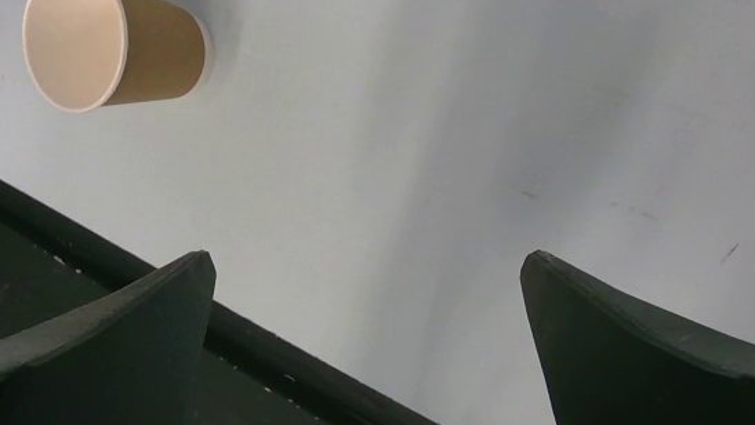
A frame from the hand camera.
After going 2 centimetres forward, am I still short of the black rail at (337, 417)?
Yes.
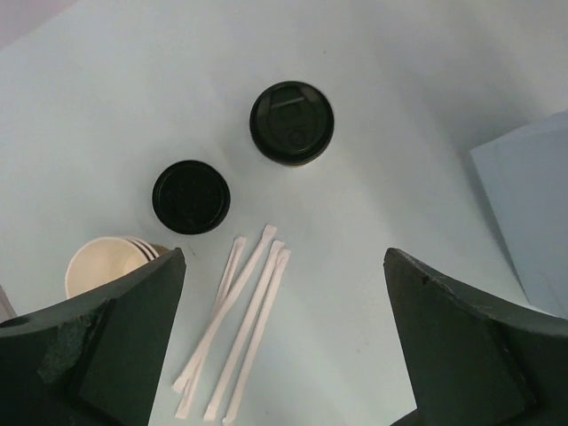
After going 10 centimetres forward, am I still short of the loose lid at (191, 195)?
Yes.
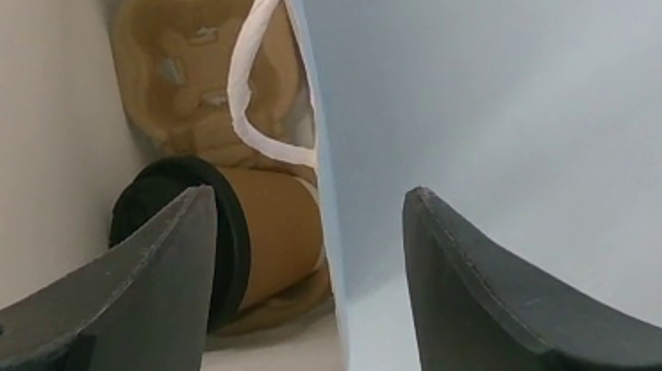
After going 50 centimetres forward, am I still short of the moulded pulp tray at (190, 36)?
No.
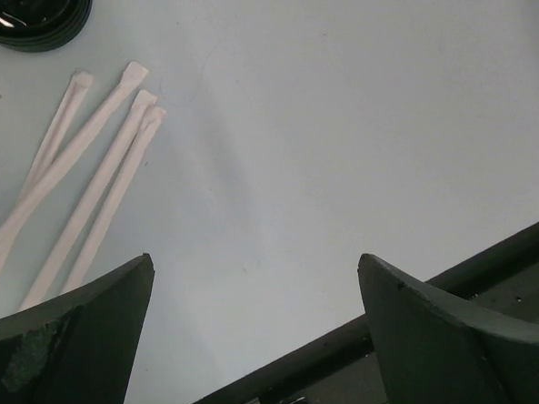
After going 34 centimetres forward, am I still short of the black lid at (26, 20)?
No.
